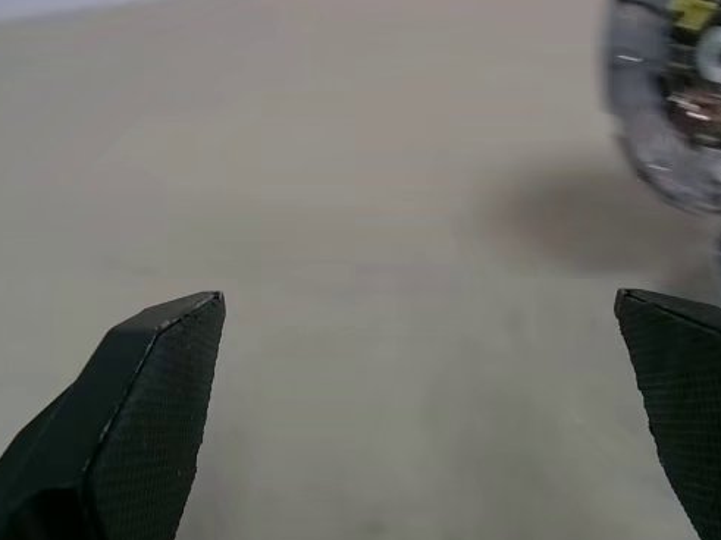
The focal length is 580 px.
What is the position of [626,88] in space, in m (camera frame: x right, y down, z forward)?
(0.074, -0.051, 0.161)

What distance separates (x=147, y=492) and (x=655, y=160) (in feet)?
0.52

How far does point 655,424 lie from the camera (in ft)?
0.30

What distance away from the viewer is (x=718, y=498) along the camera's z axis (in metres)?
0.07

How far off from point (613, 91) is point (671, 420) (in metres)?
0.11

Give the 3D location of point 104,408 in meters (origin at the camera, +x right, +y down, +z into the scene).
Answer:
(-0.028, 0.015, 0.063)

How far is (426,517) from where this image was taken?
0.439 feet

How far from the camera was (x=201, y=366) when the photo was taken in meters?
0.09

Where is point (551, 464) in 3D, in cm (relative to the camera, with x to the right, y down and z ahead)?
(4.3, 4.4, 13.3)

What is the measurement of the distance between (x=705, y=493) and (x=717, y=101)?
13.8 cm

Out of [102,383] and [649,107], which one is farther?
[649,107]

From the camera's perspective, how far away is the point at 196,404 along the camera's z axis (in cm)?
8.7

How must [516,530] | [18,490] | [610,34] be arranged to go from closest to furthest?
[18,490] → [516,530] → [610,34]

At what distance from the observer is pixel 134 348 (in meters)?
0.07

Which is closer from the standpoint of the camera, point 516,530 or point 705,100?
point 516,530

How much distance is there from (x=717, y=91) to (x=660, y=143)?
1.03 inches

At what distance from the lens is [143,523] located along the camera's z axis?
0.07 m

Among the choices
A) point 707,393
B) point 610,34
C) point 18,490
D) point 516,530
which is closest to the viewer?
point 18,490

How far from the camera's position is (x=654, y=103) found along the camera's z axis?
16.5 cm

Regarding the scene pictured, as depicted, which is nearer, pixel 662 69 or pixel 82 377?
pixel 82 377

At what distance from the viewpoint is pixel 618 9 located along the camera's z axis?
158 millimetres
